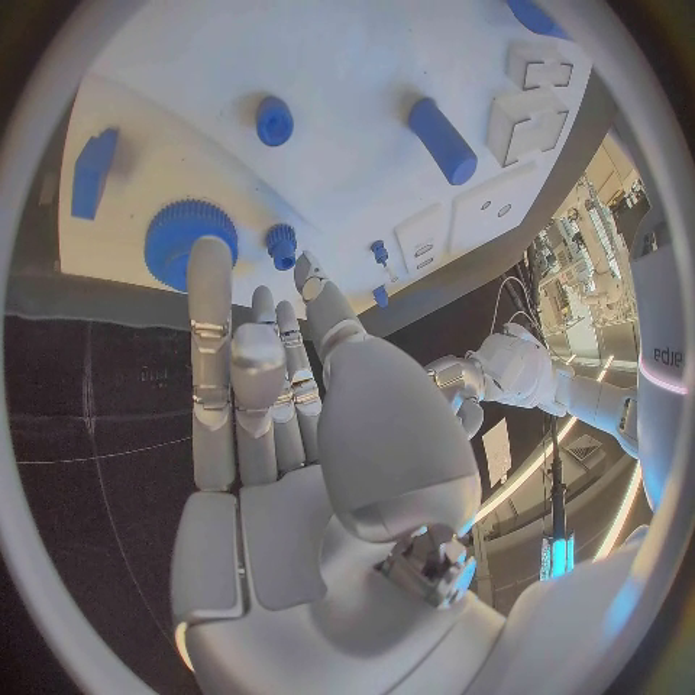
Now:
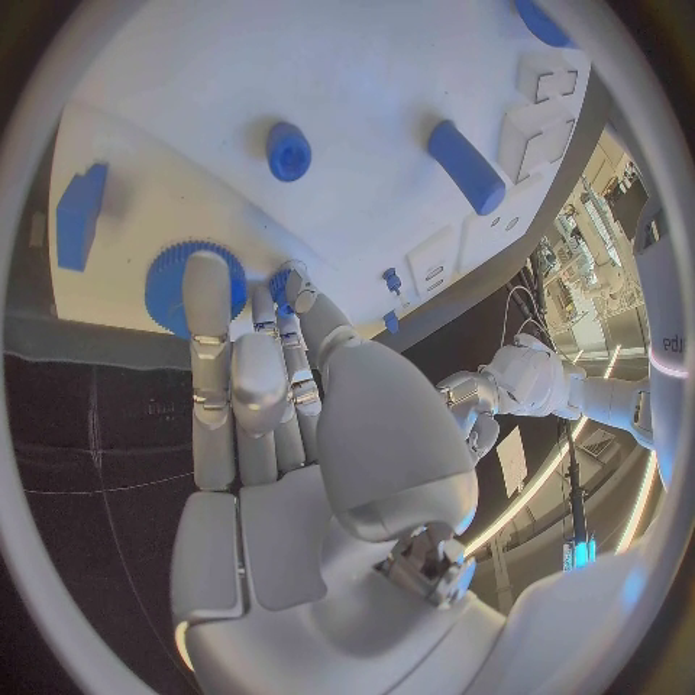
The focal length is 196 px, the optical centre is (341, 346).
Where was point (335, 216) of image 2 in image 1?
[320, 182]
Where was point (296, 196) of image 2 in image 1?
[283, 161]
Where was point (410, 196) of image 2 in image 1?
[393, 168]
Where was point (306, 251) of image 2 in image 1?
[294, 214]
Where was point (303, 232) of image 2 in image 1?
[290, 195]
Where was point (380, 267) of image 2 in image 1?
[367, 238]
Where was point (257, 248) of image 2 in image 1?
[248, 209]
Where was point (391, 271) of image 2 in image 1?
[379, 243]
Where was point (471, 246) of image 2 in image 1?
[461, 228]
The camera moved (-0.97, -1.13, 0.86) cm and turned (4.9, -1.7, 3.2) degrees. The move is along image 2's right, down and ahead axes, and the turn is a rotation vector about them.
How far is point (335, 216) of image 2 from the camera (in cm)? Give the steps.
Same point in image 1: (320, 182)
Lens distortion: too large to triangulate
Estimated depth ≈ 9.4 cm
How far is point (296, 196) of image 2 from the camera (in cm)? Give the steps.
Same point in image 1: (283, 161)
Lens distortion: too large to triangulate
Estimated depth ≈ 7.4 cm
